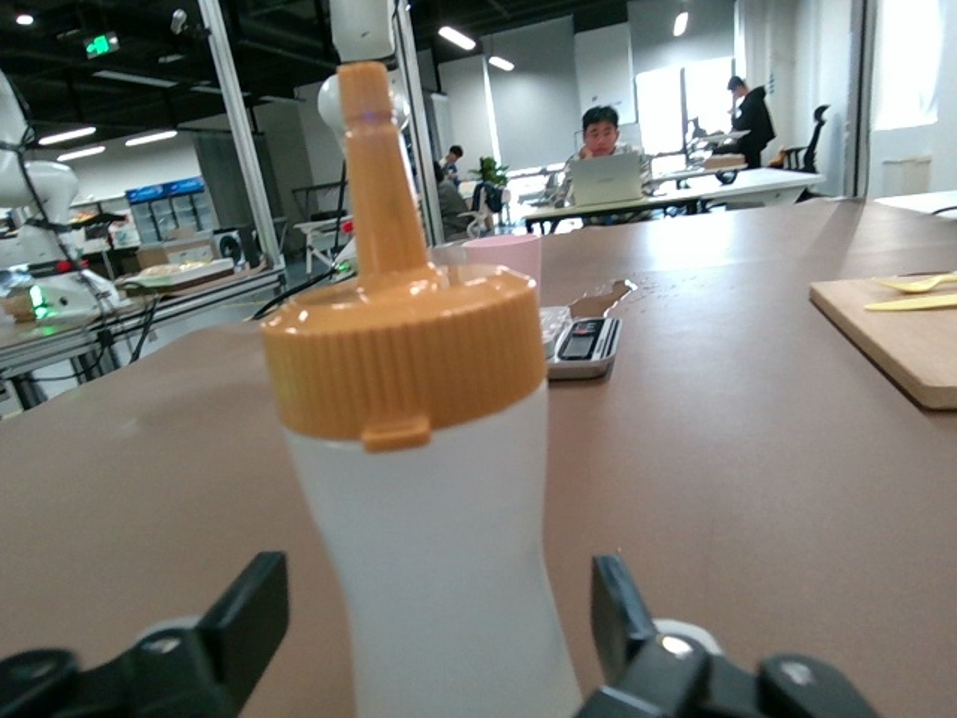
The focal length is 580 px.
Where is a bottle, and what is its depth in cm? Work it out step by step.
Pixel: (435, 555)
Opposite edges: (279, 410), (547, 381)
Apparent size = sqrt((547 - 279)^2 + (410 - 381)^2) = 270 px
Real size ≈ 5.2 cm
Depth = focal length * real size / apparent size = 580 * 5.2 / 270 = 11.2 cm
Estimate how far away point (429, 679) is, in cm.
12.6
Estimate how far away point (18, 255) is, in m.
1.478
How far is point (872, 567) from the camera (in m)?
0.242
